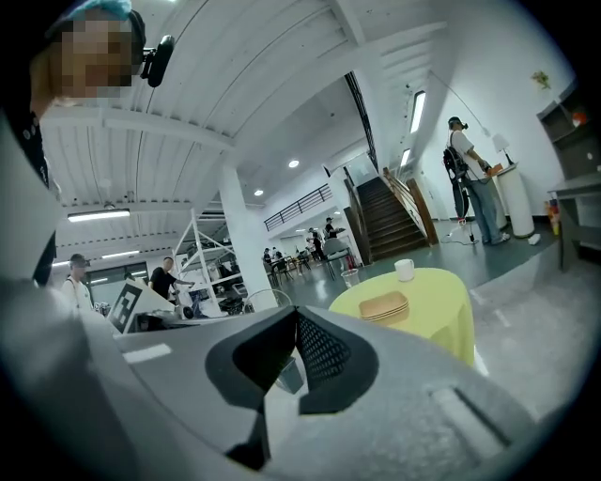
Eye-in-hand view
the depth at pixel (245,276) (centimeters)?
approx. 177.1 centimeters

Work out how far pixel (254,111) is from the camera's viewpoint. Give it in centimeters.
approx. 141.7 centimeters

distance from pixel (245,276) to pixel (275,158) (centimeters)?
approx. 631.5 centimeters

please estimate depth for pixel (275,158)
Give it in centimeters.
approx. 632.1 centimeters

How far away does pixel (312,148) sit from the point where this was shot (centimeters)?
approx. 632.2 centimeters

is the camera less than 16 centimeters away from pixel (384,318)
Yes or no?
no

